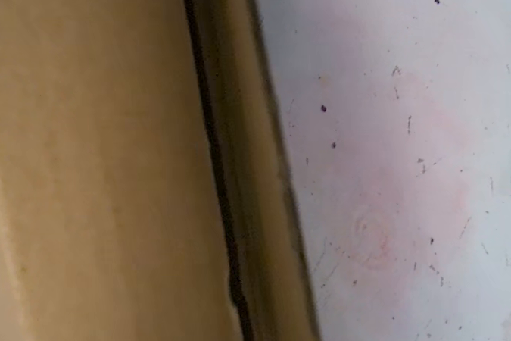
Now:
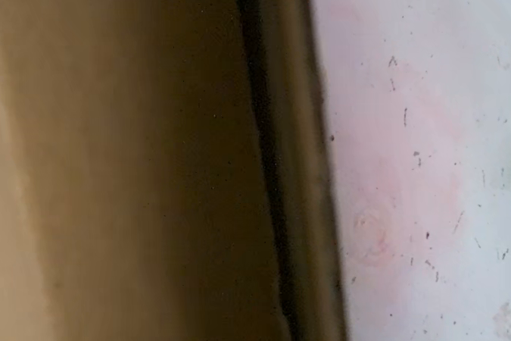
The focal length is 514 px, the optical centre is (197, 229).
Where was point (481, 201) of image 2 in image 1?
[489, 208]
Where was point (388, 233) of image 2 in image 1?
[391, 238]
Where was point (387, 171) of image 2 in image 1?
[390, 177]
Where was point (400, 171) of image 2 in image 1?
[403, 178]
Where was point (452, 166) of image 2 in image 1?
[458, 173]
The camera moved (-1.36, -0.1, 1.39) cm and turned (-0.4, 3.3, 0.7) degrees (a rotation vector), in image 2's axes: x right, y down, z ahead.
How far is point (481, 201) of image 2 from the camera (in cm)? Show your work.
Same point in image 1: (489, 208)
Lens distortion: small
Corrected for the turn = (489, 208) rotated by (0.4, -3.3, -0.7) degrees = (451, 202)
Shift in x = 451 − 481 = -30 px
Pixels from centre = 451 − 197 = 254 px
Depth = (focal length × move right − pixels from centre × move ahead) / shift = (514 × (-1.36) − 254 × 1.39) / (-30) = (-699.04 − 353.06) / (-30) = -1052.1 / (-30) = 35.1 cm
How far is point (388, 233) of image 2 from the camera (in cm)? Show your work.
Same point in image 1: (391, 238)
Lens distortion: small
Corrected for the turn = (391, 238) rotated by (0.4, -3.3, -0.7) degrees = (358, 232)
Shift in x = 358 − 388 = -30 px
Pixels from centre = 358 − 197 = 161 px
Depth = (focal length × move right − pixels from centre × move ahead) / shift = (514 × (-1.36) − 161 × 1.39) / (-30) = (-699.04 − 223.79) / (-30) = -922.83 / (-30) = 30.8 cm
